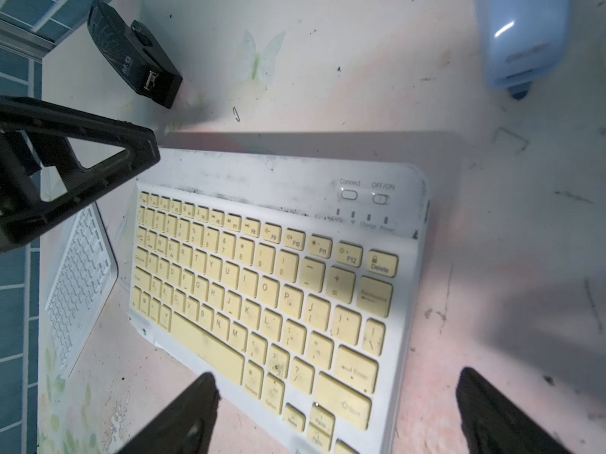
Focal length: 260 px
Prompt: The black stapler @ x=129, y=48 — how much sideways and how much up or down to line up? [cm]
Response: Left by 16.4 centimetres, up by 12.2 centimetres.

Prompt: The half-hidden yellow keyboard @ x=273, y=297 sits on which side of the fingers, left or right?
Response: Left.

Prompt: In the direction the gripper is pointing, how far off is the half-hidden yellow keyboard? [cm]
Response: About 5.4 centimetres.

